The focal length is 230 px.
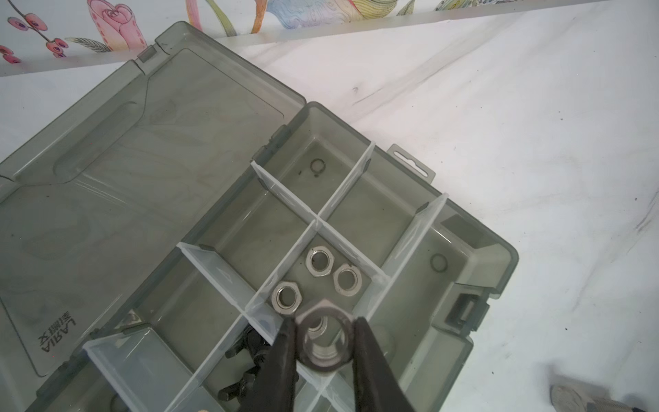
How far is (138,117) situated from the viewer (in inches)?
9.60

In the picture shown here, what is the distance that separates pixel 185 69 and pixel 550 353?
0.44 metres

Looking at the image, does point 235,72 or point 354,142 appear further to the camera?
point 235,72

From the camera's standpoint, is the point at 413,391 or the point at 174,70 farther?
the point at 174,70

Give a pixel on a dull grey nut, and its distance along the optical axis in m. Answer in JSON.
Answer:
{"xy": [323, 342], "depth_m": 0.079}

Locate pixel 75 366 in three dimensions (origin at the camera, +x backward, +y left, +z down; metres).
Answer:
(-0.150, 0.163, 0.102)

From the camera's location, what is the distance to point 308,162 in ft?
0.76

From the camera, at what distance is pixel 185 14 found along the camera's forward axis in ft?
0.91

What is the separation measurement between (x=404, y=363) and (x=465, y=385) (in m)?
0.05

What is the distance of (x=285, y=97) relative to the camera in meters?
0.22

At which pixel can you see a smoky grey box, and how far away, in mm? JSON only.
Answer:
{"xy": [356, 199], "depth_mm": 222}

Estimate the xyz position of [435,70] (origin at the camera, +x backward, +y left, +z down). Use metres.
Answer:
(-0.269, -0.126, -0.140)

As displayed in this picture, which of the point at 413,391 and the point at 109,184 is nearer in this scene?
the point at 413,391

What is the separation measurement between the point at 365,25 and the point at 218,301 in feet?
1.12

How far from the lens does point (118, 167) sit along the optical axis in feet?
0.75

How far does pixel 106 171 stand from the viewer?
0.23m

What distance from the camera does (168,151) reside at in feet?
0.77

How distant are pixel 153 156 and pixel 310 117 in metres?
0.16

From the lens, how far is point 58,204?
21.8 cm
